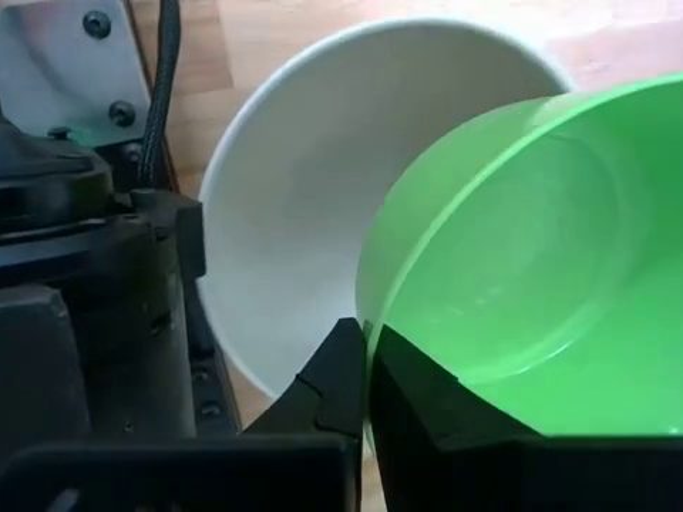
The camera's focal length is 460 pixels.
**what is distance of pixel [558, 403] to the camera**
About 15 centimetres from the camera.

**Can you tell how far the white bowl located at [316, 214] is from the camera?**
It's about 21 centimetres away.

**Determine whether pixel [404, 367] or pixel [660, 263] is closer to the camera.**
It's pixel [404, 367].

**If you measured straight from the white bowl located at [316, 214] to pixel [404, 367] with a ruler, what would you get?**
Best guess: 14 centimetres.

**Please determine how far apart pixel [558, 403] and pixel [549, 427] are.**
Approximately 1 centimetre.

**distance camera pixel [189, 177]**
I'd say 20 centimetres.

